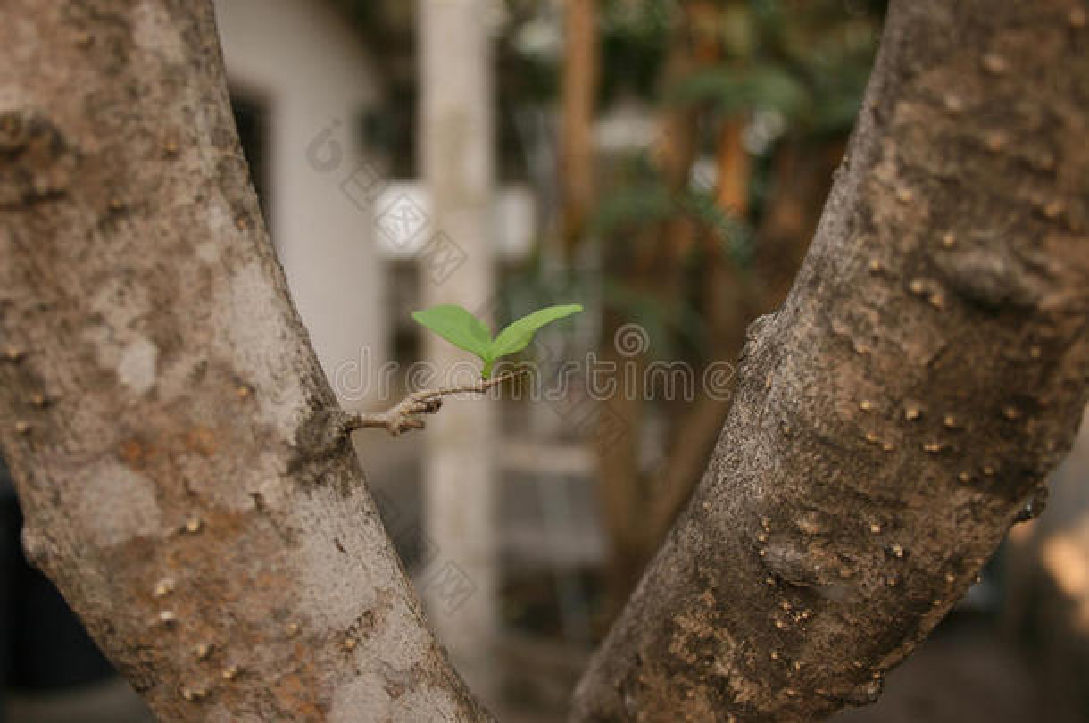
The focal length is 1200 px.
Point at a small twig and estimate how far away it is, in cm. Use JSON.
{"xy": [418, 406], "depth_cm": 35.0}
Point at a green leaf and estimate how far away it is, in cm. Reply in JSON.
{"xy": [529, 329], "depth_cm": 34.0}
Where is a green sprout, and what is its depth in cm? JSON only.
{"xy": [481, 334], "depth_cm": 35.2}
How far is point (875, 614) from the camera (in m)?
0.319
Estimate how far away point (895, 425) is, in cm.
29.2
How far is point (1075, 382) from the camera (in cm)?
28.3
